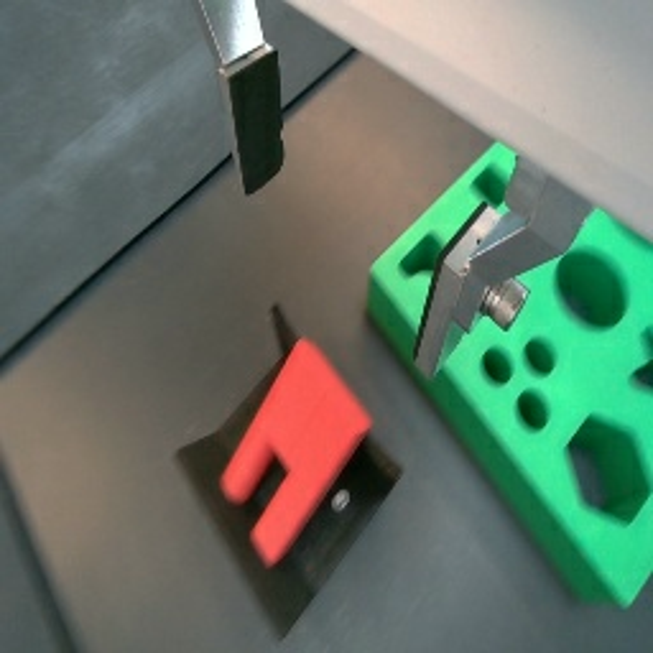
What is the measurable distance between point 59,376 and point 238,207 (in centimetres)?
19.8

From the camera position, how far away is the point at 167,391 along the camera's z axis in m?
0.339

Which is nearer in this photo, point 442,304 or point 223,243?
point 442,304

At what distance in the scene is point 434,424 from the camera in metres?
0.321

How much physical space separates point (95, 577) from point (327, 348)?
222mm

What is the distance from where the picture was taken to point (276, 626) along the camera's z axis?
0.248 metres

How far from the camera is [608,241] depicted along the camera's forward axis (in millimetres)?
312

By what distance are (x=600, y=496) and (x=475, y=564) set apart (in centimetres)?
10.4

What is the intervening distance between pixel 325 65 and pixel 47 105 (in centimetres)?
27.3

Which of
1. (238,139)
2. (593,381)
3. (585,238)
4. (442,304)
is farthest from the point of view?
(585,238)

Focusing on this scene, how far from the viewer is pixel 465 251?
0.356 ft

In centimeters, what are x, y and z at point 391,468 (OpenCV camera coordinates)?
(4.4, 6.5, 24.4)

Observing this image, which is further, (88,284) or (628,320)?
(88,284)

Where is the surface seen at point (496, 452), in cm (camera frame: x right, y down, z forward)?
(12.5, 6.7, 27.9)

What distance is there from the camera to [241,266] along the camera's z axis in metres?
0.375

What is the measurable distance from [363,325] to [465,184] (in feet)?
0.406

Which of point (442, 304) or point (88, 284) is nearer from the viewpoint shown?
point (442, 304)

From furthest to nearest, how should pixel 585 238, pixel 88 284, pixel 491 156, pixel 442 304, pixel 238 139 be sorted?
pixel 88 284 → pixel 491 156 → pixel 585 238 → pixel 238 139 → pixel 442 304

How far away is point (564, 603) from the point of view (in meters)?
0.278

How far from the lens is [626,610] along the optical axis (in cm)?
27.5

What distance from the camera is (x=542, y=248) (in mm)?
90

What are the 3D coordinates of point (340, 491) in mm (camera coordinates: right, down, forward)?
(16, 93, 300)

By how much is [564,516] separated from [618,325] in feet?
0.387
